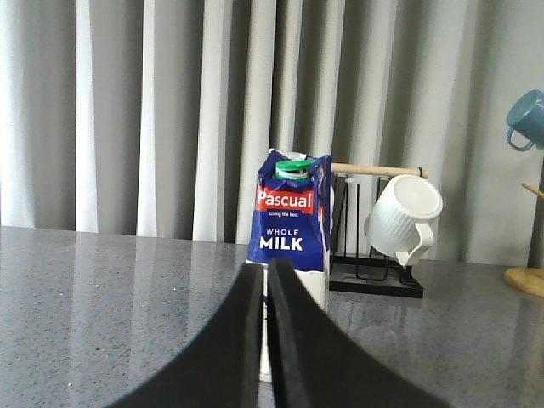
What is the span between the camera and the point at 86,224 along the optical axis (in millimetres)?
800

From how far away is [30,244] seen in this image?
0.71 metres

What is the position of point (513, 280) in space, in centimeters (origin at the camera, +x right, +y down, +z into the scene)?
(39.6, 15.7, 69.0)

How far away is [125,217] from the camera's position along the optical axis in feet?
2.71

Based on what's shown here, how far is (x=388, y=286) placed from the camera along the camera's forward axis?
1.940ft

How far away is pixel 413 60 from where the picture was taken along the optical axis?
2.464 ft

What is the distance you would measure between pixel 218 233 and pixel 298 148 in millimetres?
226

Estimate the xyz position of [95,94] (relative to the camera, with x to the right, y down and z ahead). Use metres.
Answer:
(-0.317, -0.162, 0.751)

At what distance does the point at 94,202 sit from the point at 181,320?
15.96 inches

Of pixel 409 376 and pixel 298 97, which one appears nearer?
pixel 409 376

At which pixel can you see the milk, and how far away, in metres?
(293, 218), 0.352 metres

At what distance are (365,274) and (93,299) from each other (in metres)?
0.40

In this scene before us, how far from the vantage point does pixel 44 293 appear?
0.52 metres

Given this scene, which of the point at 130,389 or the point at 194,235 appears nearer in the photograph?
the point at 130,389

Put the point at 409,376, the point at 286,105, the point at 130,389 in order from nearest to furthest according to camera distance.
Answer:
1. the point at 130,389
2. the point at 409,376
3. the point at 286,105

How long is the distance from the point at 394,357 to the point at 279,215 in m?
0.21

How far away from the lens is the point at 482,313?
560 mm

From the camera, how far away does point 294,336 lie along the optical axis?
0.08 meters
